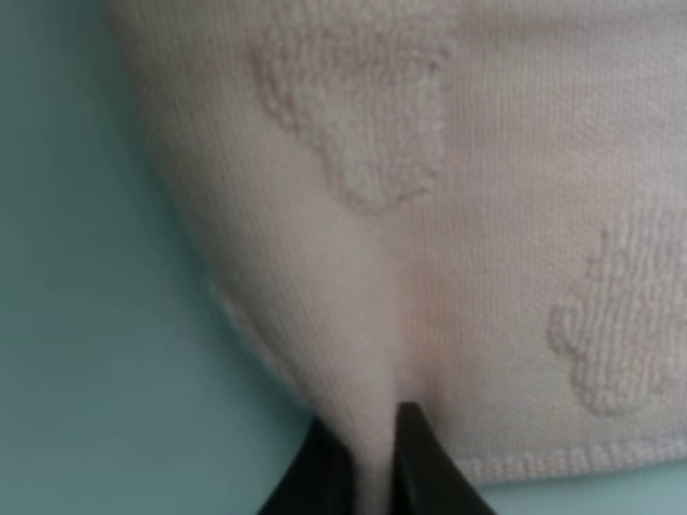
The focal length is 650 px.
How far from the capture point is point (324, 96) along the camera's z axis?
0.317 feet

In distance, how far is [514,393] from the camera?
0.368 ft

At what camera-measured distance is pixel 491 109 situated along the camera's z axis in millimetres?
99

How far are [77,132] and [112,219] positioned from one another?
0.047 ft

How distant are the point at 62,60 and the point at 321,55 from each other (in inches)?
1.54

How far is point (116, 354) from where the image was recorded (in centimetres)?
11.5

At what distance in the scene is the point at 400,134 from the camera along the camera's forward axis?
100mm

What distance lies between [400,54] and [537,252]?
0.038 metres

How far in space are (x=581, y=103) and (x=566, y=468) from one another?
64 millimetres

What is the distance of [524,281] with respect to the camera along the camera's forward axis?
4.22 inches

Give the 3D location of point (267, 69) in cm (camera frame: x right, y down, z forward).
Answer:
(-1.1, -2.7, 9.4)

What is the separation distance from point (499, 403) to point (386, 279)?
3.0 cm

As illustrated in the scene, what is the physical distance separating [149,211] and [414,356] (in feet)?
0.163

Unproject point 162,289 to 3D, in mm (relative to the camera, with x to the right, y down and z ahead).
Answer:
(-31, 5, 111)

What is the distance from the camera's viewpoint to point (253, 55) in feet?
0.308

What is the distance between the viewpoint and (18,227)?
0.108 meters

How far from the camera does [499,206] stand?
10.4 centimetres

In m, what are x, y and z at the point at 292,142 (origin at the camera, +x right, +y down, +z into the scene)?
(-0.008, -0.018, 0.098)
